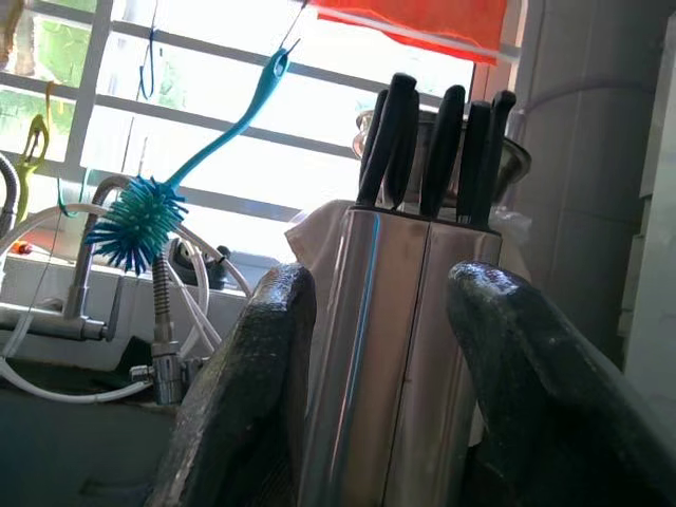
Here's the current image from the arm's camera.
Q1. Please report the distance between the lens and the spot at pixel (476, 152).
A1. 29.9 centimetres.

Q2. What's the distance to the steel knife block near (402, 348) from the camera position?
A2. 26.8 centimetres.

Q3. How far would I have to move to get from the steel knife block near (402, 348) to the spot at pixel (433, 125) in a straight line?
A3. 17.8 centimetres.

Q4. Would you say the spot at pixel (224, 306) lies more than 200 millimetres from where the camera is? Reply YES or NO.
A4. YES.

